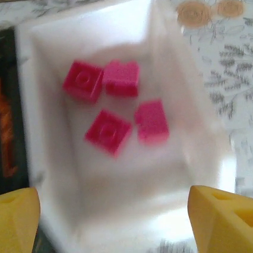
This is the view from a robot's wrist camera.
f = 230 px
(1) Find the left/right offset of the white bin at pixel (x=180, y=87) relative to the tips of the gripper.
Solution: Right: 5.1 centimetres
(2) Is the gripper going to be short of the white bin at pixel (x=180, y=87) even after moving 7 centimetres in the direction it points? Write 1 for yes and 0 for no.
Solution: 1
